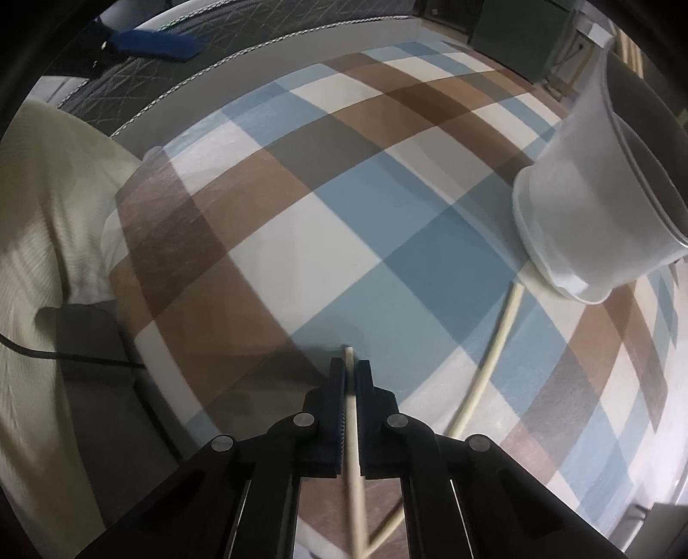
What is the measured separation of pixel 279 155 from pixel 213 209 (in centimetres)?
6.0

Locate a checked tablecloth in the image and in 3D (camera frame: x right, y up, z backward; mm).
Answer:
(267,207), at (-52, 57, -151)

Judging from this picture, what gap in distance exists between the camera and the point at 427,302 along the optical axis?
5.45 inches

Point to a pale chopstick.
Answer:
(354, 430)

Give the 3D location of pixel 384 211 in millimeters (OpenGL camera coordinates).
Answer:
(20, 53, -153)

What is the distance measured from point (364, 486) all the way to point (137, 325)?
0.163 metres

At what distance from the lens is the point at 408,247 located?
0.147 metres

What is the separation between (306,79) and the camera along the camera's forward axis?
0.198 metres

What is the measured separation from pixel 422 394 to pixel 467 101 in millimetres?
278

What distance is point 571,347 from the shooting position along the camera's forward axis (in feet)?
0.438

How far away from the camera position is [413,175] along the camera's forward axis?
162 mm

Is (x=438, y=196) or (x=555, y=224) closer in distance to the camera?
(x=555, y=224)

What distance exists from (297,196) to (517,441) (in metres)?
0.202

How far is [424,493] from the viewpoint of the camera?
0.046 m

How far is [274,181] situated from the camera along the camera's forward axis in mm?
157

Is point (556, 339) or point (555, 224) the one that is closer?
point (555, 224)

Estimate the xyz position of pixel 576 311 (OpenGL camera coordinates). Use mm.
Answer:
(164, -9, -141)

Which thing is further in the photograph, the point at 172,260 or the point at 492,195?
the point at 492,195

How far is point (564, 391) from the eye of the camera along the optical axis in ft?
0.411

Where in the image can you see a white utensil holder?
(594, 224)
